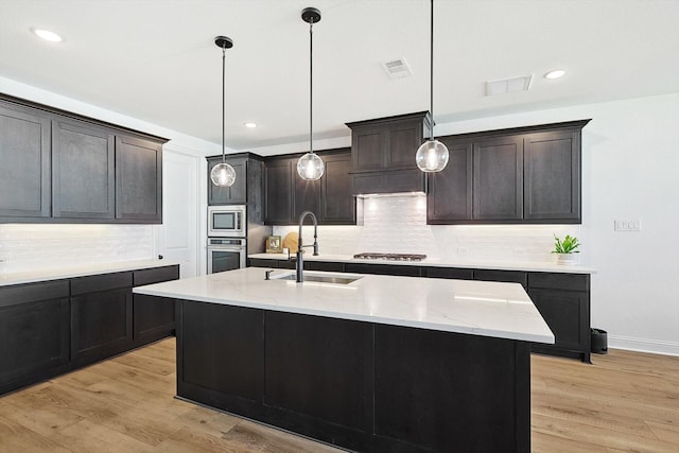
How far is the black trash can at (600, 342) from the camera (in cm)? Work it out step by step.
Edges: (599, 328), (599, 354)
Actual span ≈ 26.6 cm
Apparent span = 354 - 328 = 26 px
Focal length ≈ 340 px
Depth = focal length · actual span / apparent span = 340 · 26.6 / 26 = 347.8 cm
